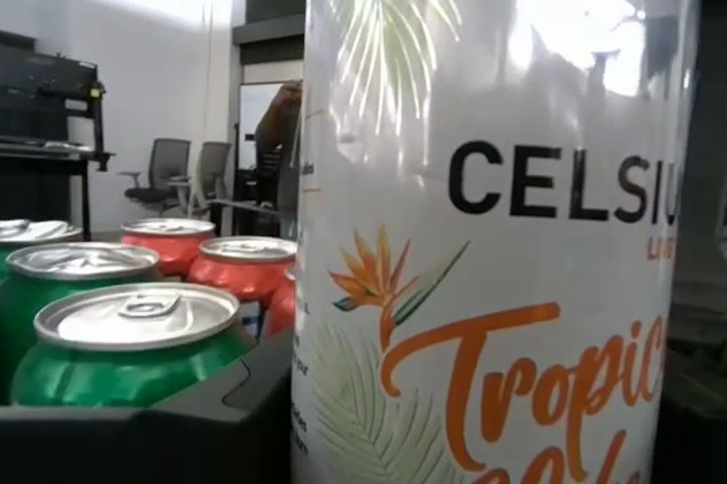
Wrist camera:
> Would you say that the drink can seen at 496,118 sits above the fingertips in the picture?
Yes.
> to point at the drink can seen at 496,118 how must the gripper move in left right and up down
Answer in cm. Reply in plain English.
0.2 centimeters right and 5.2 centimeters up to line up with the drink can seen at 496,118.
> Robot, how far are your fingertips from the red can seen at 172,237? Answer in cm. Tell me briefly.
20.9 centimeters away.
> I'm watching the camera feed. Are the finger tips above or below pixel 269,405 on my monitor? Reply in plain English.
In the photo, the finger tips are above pixel 269,405.
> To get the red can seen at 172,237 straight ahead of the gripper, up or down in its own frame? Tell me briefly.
Move down.
